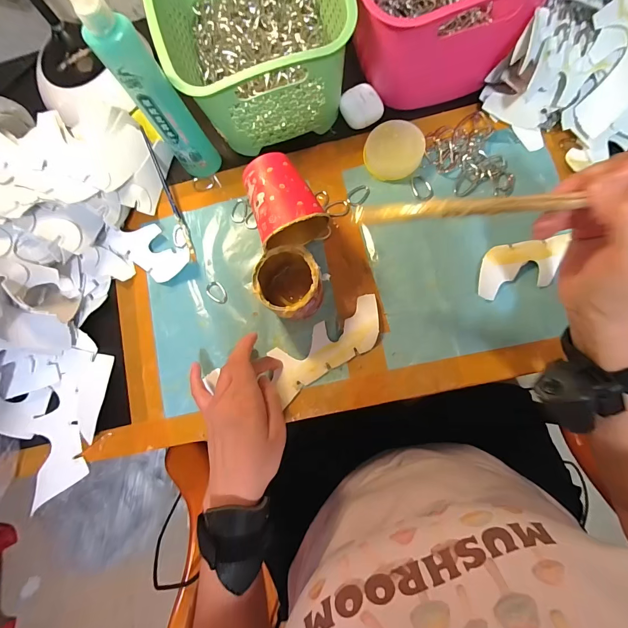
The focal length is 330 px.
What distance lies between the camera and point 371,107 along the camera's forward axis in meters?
0.40

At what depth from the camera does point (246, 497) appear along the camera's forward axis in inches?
11.53

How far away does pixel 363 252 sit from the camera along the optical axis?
1.280ft

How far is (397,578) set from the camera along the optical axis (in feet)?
0.73

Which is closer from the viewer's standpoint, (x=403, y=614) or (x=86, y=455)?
(x=403, y=614)

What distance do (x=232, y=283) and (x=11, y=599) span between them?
139.0cm

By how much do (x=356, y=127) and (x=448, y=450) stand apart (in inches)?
17.03

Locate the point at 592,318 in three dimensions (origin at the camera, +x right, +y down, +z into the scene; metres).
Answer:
(0.191, 0.003, 0.228)

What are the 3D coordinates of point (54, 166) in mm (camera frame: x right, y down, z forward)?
(-266, -151, 342)

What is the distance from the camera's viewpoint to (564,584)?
0.19 meters

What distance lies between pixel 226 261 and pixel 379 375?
22.7cm

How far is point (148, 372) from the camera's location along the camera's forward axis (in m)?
0.40

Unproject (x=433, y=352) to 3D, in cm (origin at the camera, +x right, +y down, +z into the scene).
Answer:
(13.1, 4.2, 36.4)

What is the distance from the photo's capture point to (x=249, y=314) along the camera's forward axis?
0.39 metres

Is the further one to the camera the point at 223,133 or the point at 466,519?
the point at 223,133

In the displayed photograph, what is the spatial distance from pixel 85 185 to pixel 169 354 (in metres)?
0.20

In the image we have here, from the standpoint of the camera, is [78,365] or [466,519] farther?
[78,365]

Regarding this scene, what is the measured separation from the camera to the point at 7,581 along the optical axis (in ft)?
3.41

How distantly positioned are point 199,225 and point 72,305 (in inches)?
7.11

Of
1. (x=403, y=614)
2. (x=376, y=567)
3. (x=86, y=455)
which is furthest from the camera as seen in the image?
(x=86, y=455)

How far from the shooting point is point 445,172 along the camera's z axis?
393mm

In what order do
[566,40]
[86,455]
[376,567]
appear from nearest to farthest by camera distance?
[376,567]
[566,40]
[86,455]

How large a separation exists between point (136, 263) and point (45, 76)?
25.8 cm
